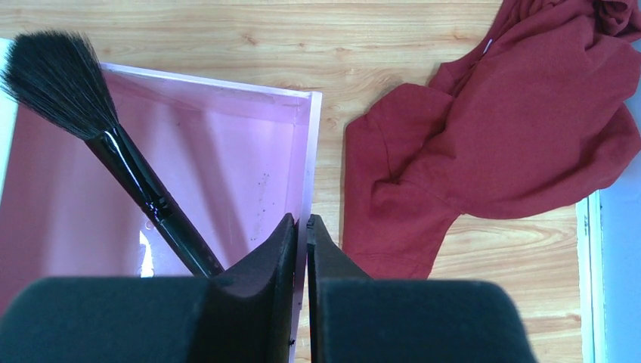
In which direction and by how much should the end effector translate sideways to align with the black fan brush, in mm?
The horizontal offset in the image from the tool tip to the black fan brush is 89 millimeters to the left.
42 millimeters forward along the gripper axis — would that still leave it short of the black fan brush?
No.
